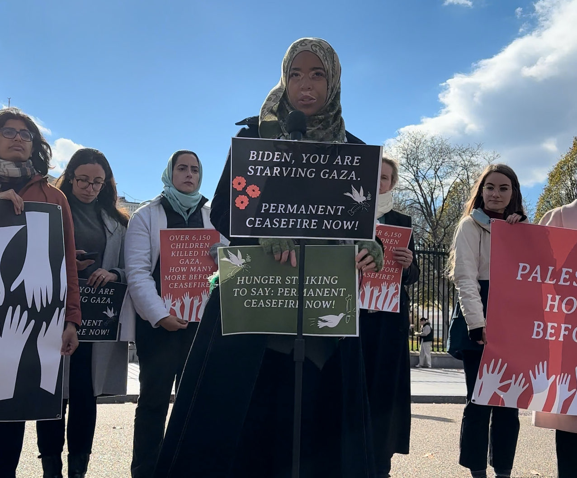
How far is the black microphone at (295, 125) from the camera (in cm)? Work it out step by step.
Opposite edges: (296, 110), (296, 140)
Actual span parallel to the image plane ≈ 11.9 cm
Span in the image = 140 − 110 = 30 px
Focal length ≈ 540 px
Depth = focal length × actual span / span in the image = 540 × 11.9 / 30 = 214.2 cm
